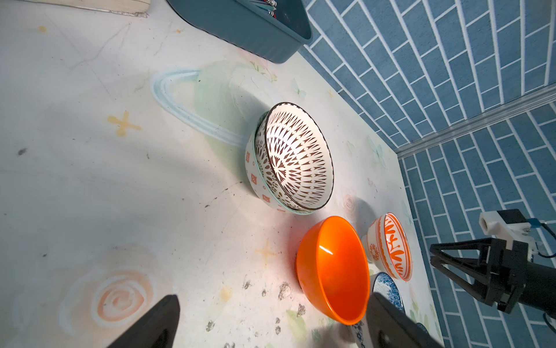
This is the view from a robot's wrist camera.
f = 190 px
Question: does the tool need to go right to center on the plain orange bowl located at (331, 261)
(1) Yes
(2) No
Answer: 1

Question: How far do the fingertips need to slide left or right to match up with the orange-white patterned bowl located at (385, 241)?
(1) 189 millimetres to the left
(2) 189 millimetres to the right
Answer: 2

